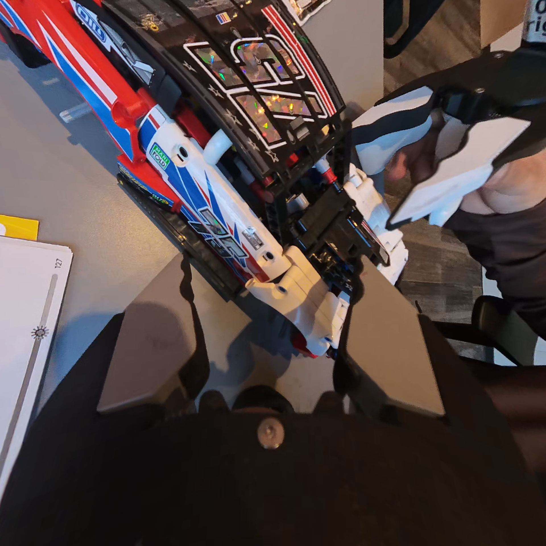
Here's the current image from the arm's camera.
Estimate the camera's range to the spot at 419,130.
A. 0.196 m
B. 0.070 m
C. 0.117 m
A. 0.196 m
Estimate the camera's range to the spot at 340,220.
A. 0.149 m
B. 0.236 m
A. 0.149 m
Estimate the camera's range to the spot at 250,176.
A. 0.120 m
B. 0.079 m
A. 0.120 m
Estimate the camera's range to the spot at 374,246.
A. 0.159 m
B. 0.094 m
A. 0.159 m
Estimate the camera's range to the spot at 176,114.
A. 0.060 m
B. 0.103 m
B. 0.103 m
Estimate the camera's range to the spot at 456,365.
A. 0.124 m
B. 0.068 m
B. 0.068 m
